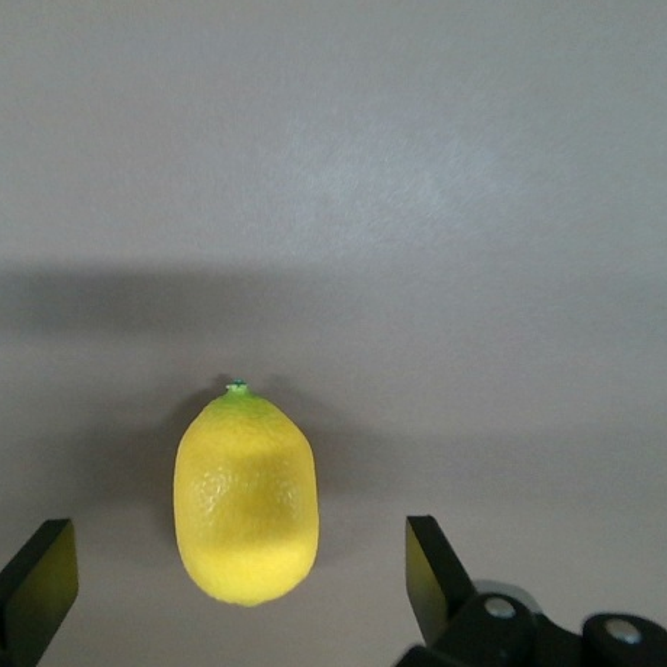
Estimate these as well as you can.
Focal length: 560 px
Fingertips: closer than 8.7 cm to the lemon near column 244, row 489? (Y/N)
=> Y
